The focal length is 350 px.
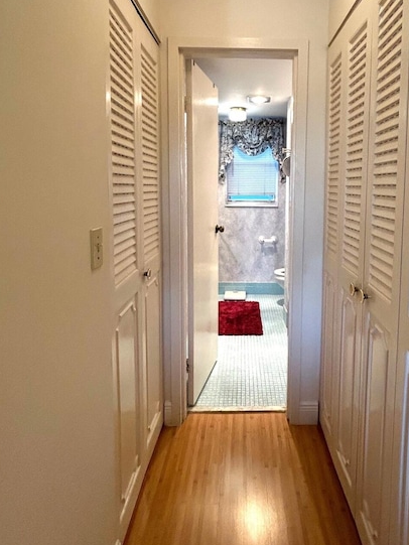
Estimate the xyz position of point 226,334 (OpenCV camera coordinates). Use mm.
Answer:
(218, 520, 3248)

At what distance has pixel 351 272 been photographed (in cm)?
137

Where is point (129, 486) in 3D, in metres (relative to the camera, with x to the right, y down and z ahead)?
(-0.27, 0.79, 1.55)

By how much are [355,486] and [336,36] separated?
1893 millimetres

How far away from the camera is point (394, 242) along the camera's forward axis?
95 cm

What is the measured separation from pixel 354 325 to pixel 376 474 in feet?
1.55

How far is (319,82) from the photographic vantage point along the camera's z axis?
1624mm

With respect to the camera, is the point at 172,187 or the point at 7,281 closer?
the point at 7,281

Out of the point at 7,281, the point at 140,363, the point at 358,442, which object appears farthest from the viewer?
the point at 140,363

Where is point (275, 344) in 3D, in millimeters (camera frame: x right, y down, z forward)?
(617, 572, 3036)

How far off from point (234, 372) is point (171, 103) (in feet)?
5.98

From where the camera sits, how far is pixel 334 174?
155 cm

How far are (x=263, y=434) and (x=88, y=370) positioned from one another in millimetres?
1280

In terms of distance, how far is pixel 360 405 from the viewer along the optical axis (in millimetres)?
1330

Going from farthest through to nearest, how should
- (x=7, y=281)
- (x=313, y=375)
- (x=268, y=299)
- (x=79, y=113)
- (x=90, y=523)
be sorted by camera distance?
(x=268, y=299), (x=313, y=375), (x=90, y=523), (x=79, y=113), (x=7, y=281)

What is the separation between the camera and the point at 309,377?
6.58ft

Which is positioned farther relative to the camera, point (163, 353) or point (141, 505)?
point (163, 353)

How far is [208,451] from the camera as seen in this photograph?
1925 mm

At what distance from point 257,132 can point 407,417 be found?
150 inches

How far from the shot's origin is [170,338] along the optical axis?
2022 mm

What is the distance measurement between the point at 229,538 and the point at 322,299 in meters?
1.05

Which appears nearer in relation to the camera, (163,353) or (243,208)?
(163,353)

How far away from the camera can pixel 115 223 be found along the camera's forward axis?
1.25m
